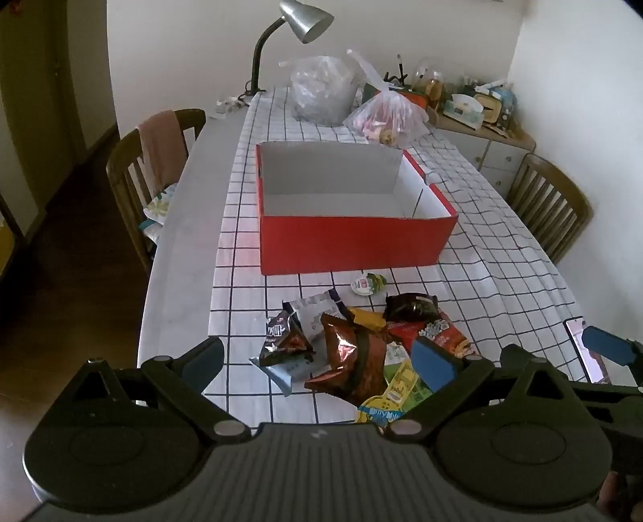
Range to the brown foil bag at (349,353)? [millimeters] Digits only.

293

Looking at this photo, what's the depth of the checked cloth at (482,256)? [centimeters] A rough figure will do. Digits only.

50

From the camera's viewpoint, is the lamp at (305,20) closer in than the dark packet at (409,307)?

No.

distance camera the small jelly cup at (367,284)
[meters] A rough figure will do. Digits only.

0.41

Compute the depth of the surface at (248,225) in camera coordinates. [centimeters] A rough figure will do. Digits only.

49

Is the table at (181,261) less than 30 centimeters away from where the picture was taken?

No.

